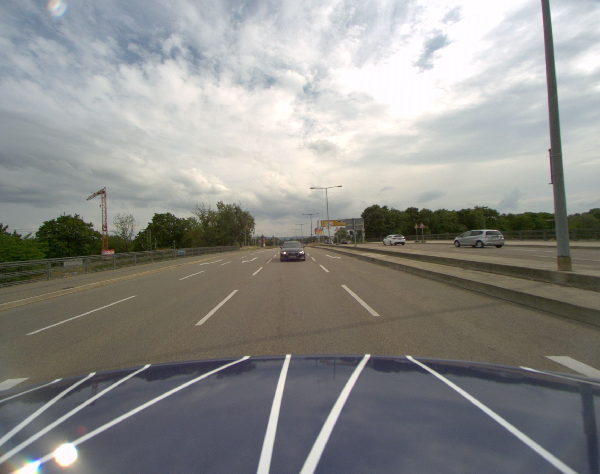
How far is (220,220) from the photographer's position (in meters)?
52.9

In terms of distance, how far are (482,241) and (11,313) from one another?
26.6 m

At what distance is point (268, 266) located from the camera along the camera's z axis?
14.5 m

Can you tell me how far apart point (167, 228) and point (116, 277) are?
2680 inches

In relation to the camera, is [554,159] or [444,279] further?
[444,279]

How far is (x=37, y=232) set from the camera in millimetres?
54576

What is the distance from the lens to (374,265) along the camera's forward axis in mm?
13667

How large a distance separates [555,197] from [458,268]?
386 cm

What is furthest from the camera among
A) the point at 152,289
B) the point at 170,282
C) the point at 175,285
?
the point at 170,282

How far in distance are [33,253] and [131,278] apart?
5117 centimetres

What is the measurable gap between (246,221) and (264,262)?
31835mm

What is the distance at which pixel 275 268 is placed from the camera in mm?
13323

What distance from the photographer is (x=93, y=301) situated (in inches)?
295

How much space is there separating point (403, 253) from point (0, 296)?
1804 cm

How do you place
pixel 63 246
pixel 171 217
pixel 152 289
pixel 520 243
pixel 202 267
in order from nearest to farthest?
pixel 152 289 < pixel 202 267 < pixel 520 243 < pixel 63 246 < pixel 171 217

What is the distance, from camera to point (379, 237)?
77262 mm

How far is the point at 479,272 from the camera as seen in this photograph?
26.4 ft

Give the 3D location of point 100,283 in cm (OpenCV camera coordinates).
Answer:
(-909, 211, 1019)

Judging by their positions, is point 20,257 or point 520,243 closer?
point 520,243

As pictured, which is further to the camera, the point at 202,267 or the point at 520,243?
the point at 520,243

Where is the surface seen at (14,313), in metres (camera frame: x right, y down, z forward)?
(-8.20, 2.20, 6.30)

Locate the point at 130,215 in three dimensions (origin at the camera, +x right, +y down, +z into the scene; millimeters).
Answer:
(-49924, -6436, 66247)

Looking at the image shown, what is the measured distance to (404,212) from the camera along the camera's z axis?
260ft
